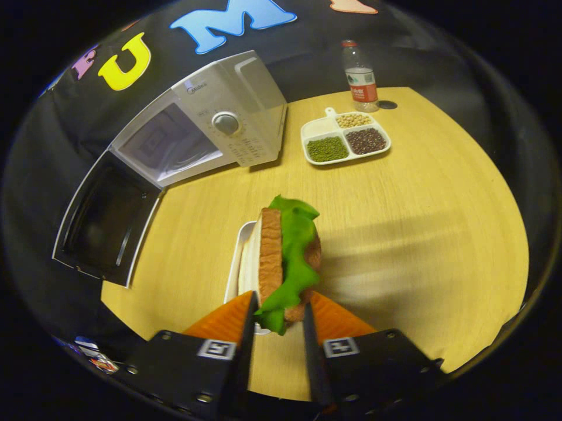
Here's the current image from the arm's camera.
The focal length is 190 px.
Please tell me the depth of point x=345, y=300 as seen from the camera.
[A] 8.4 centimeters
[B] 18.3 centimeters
B
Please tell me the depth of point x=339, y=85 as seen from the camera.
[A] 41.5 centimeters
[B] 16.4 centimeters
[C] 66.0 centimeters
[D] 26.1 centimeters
A
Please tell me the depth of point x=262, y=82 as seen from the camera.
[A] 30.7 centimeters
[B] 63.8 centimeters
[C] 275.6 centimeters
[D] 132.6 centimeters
A
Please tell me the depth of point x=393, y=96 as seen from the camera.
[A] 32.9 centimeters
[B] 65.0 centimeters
A
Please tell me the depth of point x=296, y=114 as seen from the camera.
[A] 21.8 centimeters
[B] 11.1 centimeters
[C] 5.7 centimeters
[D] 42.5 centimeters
D
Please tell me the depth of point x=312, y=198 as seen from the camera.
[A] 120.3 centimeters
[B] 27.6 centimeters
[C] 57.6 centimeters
B
